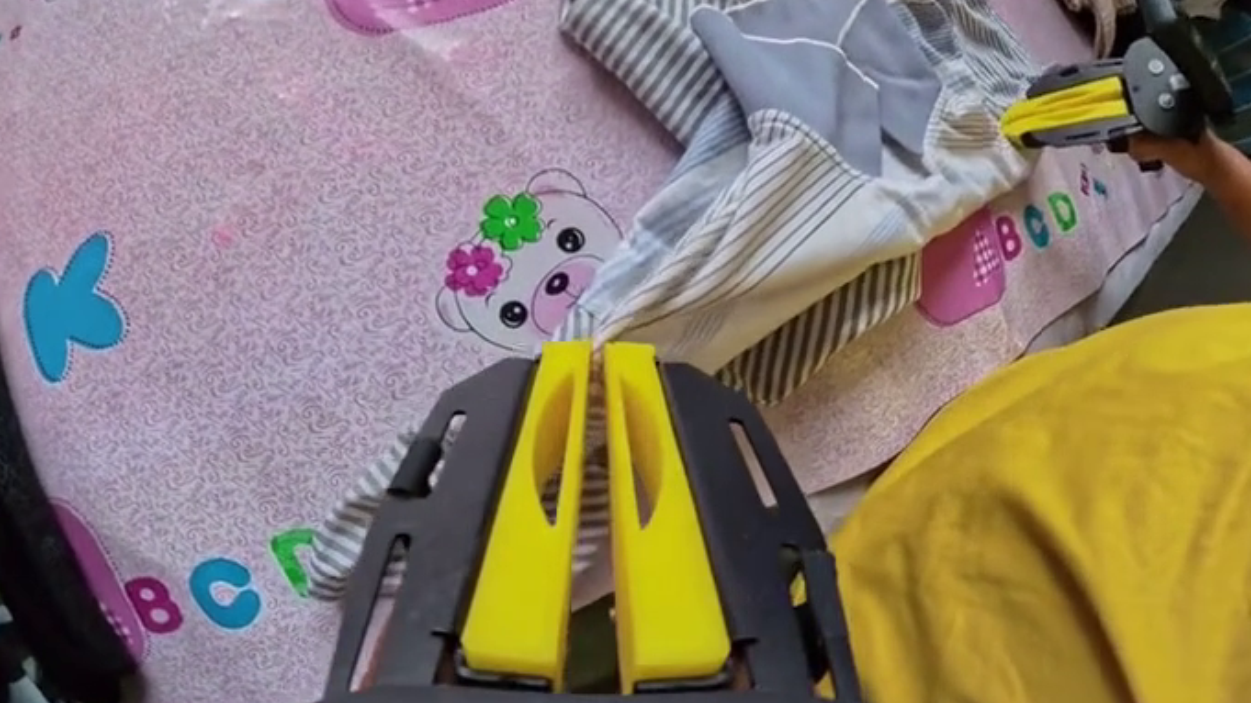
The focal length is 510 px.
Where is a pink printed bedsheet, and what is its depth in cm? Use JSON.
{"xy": [232, 81], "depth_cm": 30.3}
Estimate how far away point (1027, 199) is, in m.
0.444
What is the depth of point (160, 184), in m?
0.292
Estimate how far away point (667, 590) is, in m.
0.070
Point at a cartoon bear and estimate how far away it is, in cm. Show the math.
Pixel: (537, 252)
Edge pixels: (471, 332), (583, 187)
Span in pixels = sqrt((583 - 471)^2 + (332 - 187)^2) = 183 px
Real span ≈ 12.6 cm
Distance = focal length * real span / span in pixels = 510 * 12.6 / 183 = 35.1 cm
